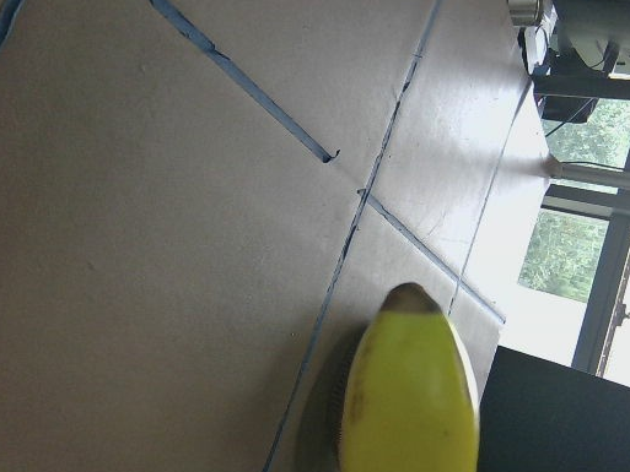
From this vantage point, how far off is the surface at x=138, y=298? 39.3 centimeters.
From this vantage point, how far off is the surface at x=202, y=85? 39.5 centimeters.
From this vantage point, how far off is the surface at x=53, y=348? 34.8 centimeters.
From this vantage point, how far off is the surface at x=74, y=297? 35.2 centimeters.
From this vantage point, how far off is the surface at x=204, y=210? 42.5 centimeters.
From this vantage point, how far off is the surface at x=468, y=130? 82.9 centimeters.
